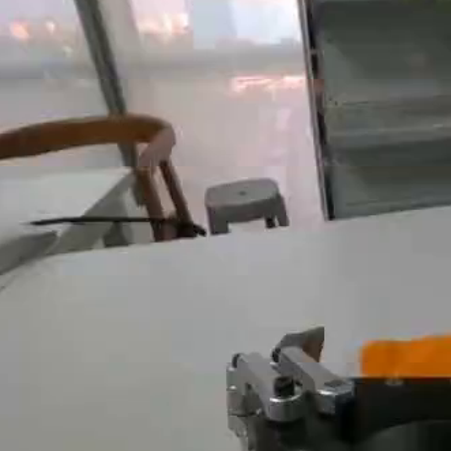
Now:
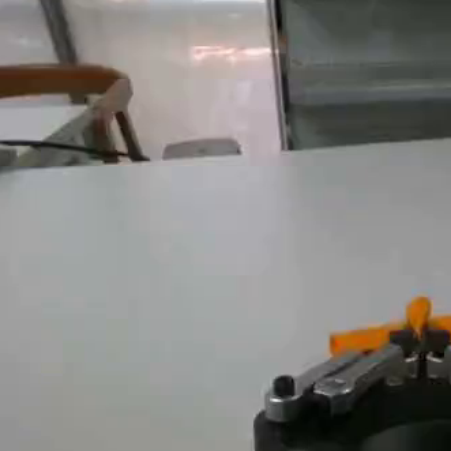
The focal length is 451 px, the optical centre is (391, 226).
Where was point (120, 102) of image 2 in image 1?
[163, 154]
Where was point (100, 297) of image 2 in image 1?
[126, 442]
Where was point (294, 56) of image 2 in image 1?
[330, 95]
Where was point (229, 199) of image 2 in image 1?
[267, 292]
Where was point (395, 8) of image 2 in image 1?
[431, 43]
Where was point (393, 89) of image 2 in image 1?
[431, 127]
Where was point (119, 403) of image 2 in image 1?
out of view
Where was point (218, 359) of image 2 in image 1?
out of view
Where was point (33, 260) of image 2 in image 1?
[60, 384]
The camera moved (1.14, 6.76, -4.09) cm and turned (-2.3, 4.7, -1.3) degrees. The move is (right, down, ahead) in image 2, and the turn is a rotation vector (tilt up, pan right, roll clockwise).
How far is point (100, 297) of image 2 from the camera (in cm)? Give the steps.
Match in image 1: (126, 442)
Lens distortion: small
Corrected for the turn = (126, 442) rotated by (2.3, -4.7, 1.3) degrees = (74, 424)
Shift in y = 424 - 297 = 127 px
Pixels from centre = 424 - 226 = 198 px
Depth = (focal length * move down - pixels from centre * move ahead) / shift = (451 * 6.76 - 198 * (-4.09)) / 127 = (3048.76 - (-809.82)) / 127 = 3858.58 / 127 = 30.4 cm
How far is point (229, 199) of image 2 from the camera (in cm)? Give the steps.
Match in image 1: (267, 292)
Lens distortion: small
Corrected for the turn = (267, 292) rotated by (2.3, -4.7, 1.3) degrees = (226, 272)
Shift in y = 272 - 199 = 73 px
Pixels from centre = 272 - 226 = 46 px
Depth = (focal length * move down - pixels from centre * move ahead) / shift = (451 * 6.76 - 46 * (-4.09)) / 73 = (3048.76 - (-188.14)) / 73 = 3236.9 / 73 = 44.3 cm
